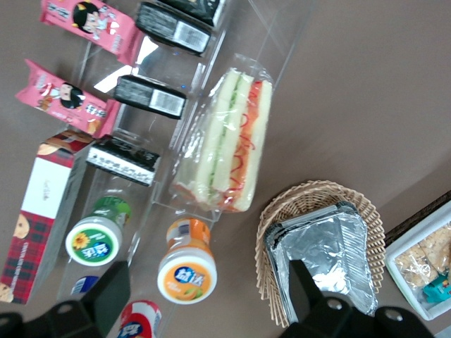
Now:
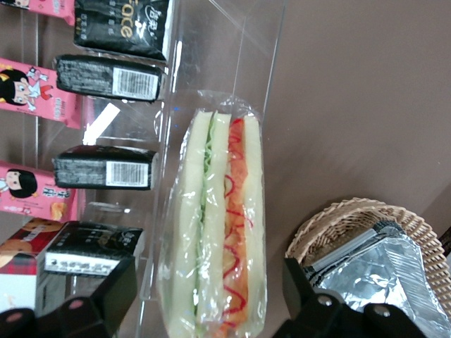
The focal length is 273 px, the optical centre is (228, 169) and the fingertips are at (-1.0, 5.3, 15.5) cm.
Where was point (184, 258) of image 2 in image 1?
[209, 152]
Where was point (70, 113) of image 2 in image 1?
[124, 50]
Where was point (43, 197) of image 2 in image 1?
[84, 112]
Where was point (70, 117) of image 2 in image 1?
[123, 53]
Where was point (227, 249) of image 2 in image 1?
[236, 157]
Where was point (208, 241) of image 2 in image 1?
[225, 147]
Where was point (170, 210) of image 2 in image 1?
[200, 127]
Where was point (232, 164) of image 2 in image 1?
[249, 108]
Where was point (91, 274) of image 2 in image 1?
[118, 173]
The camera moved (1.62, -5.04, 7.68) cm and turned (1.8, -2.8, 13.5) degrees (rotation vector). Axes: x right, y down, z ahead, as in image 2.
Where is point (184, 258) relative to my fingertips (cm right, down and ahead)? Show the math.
In image 1: (209, 152)
Lens distortion: small
With the camera's turn undone = (209, 152) rotated by (-1.8, 2.8, -13.5) degrees = (220, 164)
Parallax in y = 164 - 258 = -94 px
Pixels from centre = 164 - 169 = -5 px
Depth = (focal length × move down - pixels from centre × move ahead) / parallax = (273 × (-5.04) - (-5) × 7.68) / (-94) = (-1375.92 - (-38.4)) / (-94) = -1337.52 / (-94) = 14.2 cm
Right of the camera = (x - centre x) × depth / focal length = (184 - 228) × 14.2 / 273 = -2.3 cm
Down from the camera = (y - centre y) × depth / focal length = (258 - 169) × 14.2 / 273 = 4.6 cm
From the fingertips = (right, down, depth) - fingertips = (-2.3, 4.6, 14.2) - (-1.0, 5.3, 15.5) = (-1.3, -0.7, -1.3) cm
Between the fingers? yes
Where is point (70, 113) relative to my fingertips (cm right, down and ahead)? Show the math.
In image 1: (124, 50)
Lens distortion: small
With the camera's turn undone = (124, 50) rotated by (-1.8, 2.8, -13.5) degrees = (117, 87)
Parallax in x = 117 - 70 = 47 px
Pixels from centre = 117 - 228 = -111 px
Depth = (focal length × move right - pixels from centre × move ahead) / parallax = (273 × 1.62 - (-111) × 7.68) / 47 = (442.26 - (-852.48)) / 47 = 1294.74 / 47 = 27.5 cm
Right of the camera ≈ -16.2 cm
Down from the camera ≈ -5.7 cm
From the fingertips = (right, down, depth) - fingertips = (-16.2, -5.7, 27.5) - (-1.0, 5.3, 15.5) = (-15.2, -11.0, 12.0) cm
Between the fingers? no
